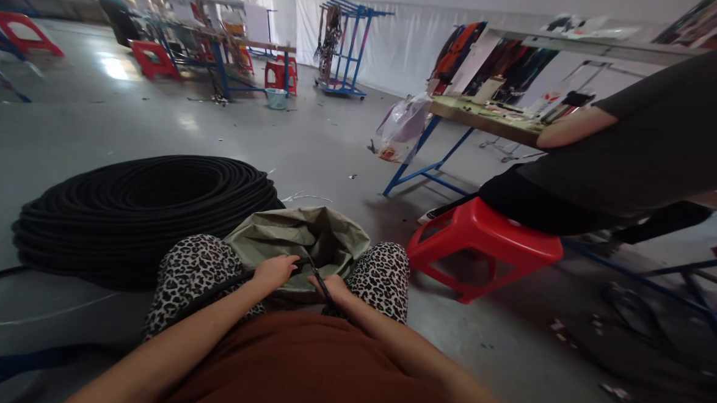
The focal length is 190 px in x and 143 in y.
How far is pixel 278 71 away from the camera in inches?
97.18

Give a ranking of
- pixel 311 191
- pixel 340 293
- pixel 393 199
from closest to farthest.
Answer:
pixel 340 293 < pixel 311 191 < pixel 393 199

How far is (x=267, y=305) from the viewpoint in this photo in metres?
0.669

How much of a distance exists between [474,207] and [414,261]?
414 mm

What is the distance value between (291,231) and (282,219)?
9.9 centimetres

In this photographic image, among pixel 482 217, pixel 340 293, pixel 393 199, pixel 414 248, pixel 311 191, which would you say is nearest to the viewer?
pixel 340 293

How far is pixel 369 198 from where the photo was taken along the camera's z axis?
1.376m

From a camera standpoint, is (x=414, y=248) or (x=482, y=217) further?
(x=414, y=248)

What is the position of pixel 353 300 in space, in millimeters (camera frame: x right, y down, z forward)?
(-11, 259, 388)

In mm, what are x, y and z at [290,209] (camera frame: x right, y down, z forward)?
(-268, 43, 739)

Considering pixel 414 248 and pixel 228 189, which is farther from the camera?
pixel 414 248

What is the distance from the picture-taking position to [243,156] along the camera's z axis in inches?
57.01

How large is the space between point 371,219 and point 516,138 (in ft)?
2.699

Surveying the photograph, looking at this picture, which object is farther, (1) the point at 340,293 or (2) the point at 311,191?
(2) the point at 311,191

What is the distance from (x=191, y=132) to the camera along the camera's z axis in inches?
56.38

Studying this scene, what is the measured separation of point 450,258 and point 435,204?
535 mm

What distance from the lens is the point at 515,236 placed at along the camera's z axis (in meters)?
0.684

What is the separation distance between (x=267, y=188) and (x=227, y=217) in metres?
0.265

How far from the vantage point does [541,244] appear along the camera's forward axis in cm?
68.1

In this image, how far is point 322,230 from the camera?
86.7 cm

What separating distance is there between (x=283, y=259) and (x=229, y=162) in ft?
2.442

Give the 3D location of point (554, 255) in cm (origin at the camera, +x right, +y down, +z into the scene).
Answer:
(60.2, 22.0, 66.0)

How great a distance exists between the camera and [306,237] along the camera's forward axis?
799mm
